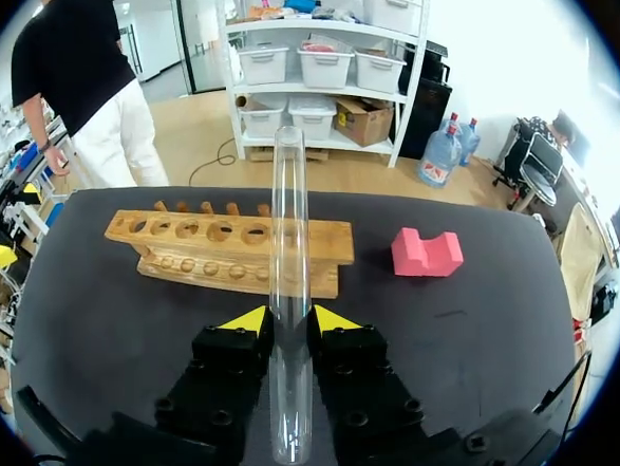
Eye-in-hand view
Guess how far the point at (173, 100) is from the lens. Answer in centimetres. approx. 251.8 cm
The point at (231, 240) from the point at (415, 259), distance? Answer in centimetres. approx. 18.2 cm
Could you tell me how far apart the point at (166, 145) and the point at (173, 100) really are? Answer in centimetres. approx. 154.4 cm
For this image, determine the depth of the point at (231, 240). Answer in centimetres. approx. 16.3 cm
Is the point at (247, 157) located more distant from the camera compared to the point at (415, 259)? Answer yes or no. yes
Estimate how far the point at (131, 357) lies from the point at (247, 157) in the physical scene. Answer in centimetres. approx. 162.7 cm
